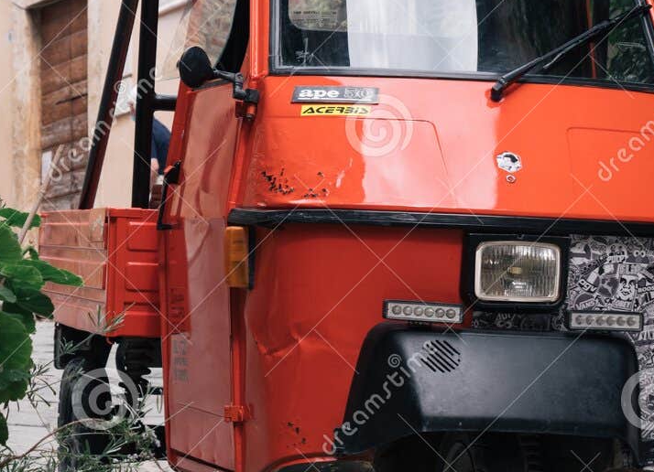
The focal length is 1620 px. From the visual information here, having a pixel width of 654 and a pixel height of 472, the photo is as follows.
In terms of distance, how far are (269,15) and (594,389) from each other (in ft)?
4.68

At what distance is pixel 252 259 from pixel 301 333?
31 centimetres

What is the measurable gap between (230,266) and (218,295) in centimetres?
28

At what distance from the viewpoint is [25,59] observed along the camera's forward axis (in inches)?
738

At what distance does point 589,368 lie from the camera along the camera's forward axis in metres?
4.16

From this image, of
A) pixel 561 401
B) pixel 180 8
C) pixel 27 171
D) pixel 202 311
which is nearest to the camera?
pixel 561 401

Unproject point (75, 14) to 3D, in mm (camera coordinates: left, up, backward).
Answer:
(2741, 2422, -17633)

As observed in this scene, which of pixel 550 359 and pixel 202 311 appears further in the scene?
pixel 202 311

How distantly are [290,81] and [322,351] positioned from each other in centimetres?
76

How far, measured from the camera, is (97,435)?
5.80m

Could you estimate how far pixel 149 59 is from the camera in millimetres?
5672

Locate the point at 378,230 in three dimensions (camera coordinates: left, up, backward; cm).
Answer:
(-13, 2, -424)

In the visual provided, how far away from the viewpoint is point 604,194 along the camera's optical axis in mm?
4378

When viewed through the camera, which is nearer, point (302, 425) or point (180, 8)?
point (302, 425)

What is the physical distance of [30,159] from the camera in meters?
18.6

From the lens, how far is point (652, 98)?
474 centimetres

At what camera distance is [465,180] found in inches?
169

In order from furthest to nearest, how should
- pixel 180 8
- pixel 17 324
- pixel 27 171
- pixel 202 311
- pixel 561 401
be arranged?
pixel 27 171
pixel 180 8
pixel 202 311
pixel 561 401
pixel 17 324

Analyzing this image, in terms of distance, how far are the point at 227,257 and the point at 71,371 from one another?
1.73 m

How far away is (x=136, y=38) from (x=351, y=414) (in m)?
12.7

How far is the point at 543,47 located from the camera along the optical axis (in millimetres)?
4764

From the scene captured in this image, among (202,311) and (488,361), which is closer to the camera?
(488,361)

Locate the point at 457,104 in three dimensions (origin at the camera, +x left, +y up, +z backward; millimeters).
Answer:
(-355, 358, -4463)
